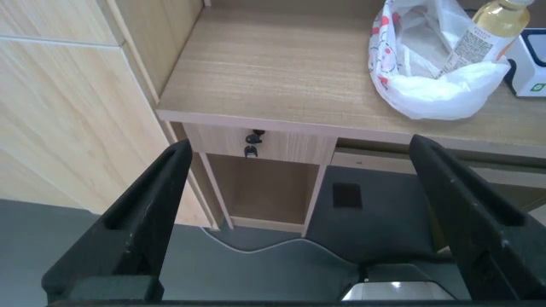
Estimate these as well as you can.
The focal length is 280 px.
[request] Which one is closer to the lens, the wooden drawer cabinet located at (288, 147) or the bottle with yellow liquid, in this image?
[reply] The bottle with yellow liquid
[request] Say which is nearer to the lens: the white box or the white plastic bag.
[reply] The white box
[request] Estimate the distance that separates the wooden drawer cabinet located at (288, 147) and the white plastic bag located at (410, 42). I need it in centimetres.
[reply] Approximately 33.4 centimeters
